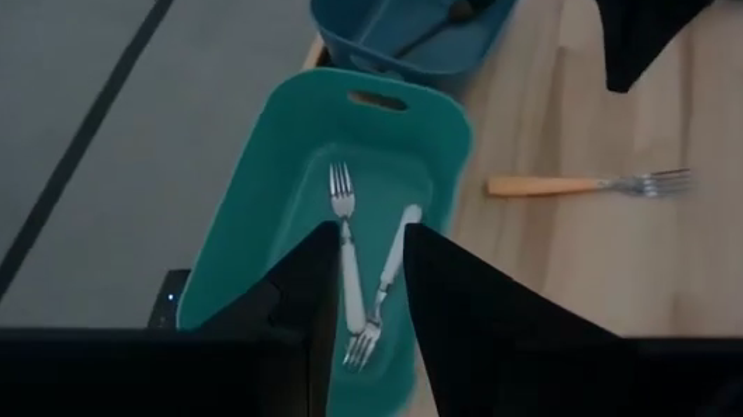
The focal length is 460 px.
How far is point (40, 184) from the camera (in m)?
1.529
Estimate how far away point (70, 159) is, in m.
1.555
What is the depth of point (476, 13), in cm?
56.4
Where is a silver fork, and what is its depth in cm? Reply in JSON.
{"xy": [340, 179], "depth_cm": 49.5}
